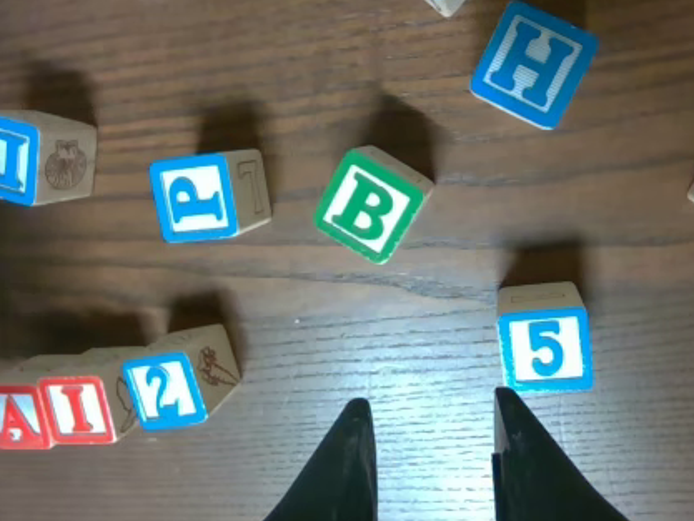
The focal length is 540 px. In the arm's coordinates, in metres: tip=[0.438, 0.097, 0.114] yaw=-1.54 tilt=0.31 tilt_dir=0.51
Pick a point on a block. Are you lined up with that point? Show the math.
Block: pixel (376, 195)
Where the gripper would land: (463, 281)
Gap right in the image ~ -0.027 m
Gap up in the image ~ 0.036 m
Image right, in the arm's axes = (cos(yaw), sin(yaw)) = (cos(-1.54), sin(-1.54)) = (0.031, -1.000)
Image up, in the arm's axes = (-sin(yaw), cos(yaw)) = (1.000, 0.031)
Move = gap right * image right + gap up * image up = -0.027 * (0.031, -1.000) + 0.036 * (1.000, 0.031) = (0.035, 0.028) m
Goal = tip + move = (0.438, 0.097) + (0.035, 0.028) = (0.473, 0.125) m
Length of the move = sqrt(0.035**2 + 0.028**2) = 0.045 m
Lined up (within 0.02 m)? 0.045 >= 0.02, so no
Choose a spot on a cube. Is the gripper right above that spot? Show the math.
Cube: pixel (540, 54)
Where the gripper would land: (463, 281)
Gap right in the image ~ 0.024 m
Gap up in the image ~ 0.080 m
Image right, in the arm's axes = (cos(yaw), sin(yaw)) = (cos(-1.54), sin(-1.54)) = (0.031, -1.000)
Image up, in the arm's axes = (-sin(yaw), cos(yaw)) = (1.000, 0.031)
Move = gap right * image right + gap up * image up = 0.024 * (0.031, -1.000) + 0.080 * (1.000, 0.031) = (0.081, -0.022) m
Goal = tip + move = (0.438, 0.097) + (0.081, -0.022) = (0.519, 0.075) m
Length of the move = sqrt(0.081**2 + (-0.022)**2) = 0.084 m
Lined up (within 0.02 m)? 0.084 >= 0.02, so no
